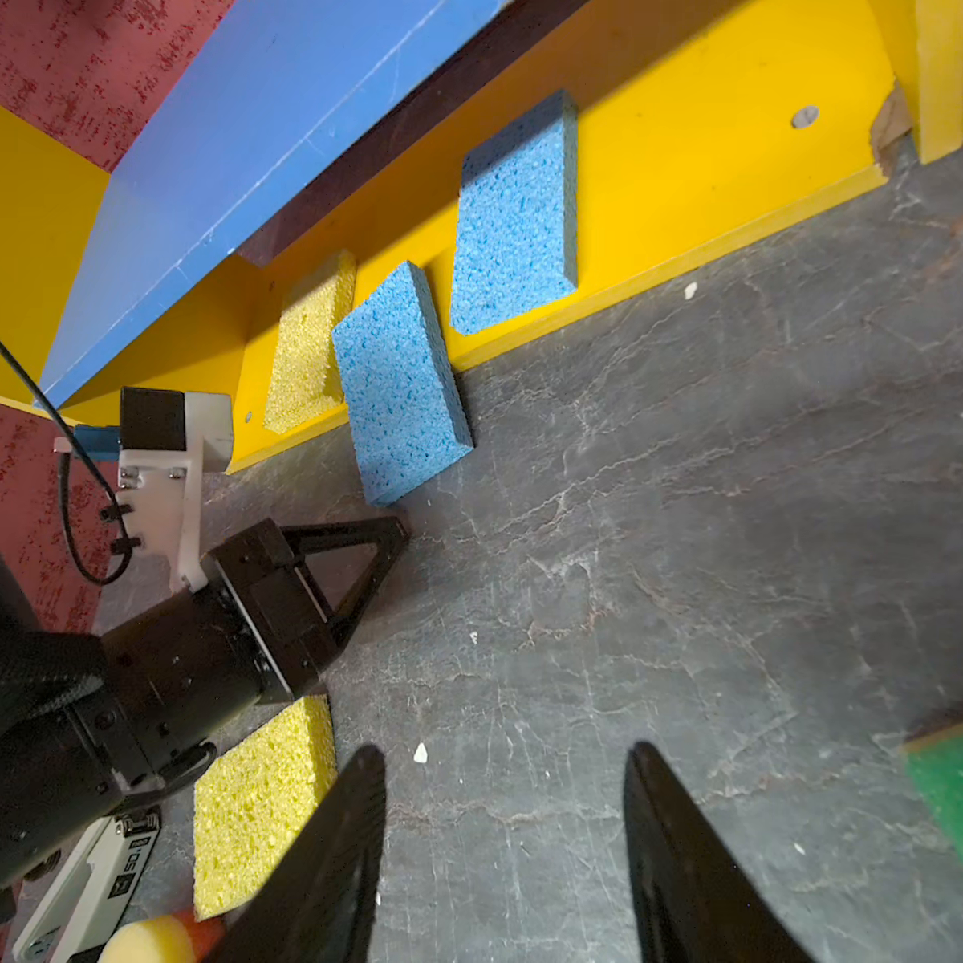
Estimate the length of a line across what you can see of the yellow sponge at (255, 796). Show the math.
Actual size ≈ 13.4 cm
Edge pixels: (194, 883), (324, 698)
Size in the image = √((324 - 194)² + (883 - 698)²) = 226 px
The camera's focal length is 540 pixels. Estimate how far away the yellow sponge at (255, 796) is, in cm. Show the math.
Depth = focal length × actual size / size in the image = 540 × 13.4 / 226 = 32.0 cm
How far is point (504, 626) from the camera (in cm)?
25.6
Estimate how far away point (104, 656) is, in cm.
19.4
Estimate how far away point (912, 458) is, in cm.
17.6
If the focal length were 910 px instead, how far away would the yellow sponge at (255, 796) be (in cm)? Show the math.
Depth = focal length × actual size / size in the image = 910 × 13.4 / 226 = 54.0 cm
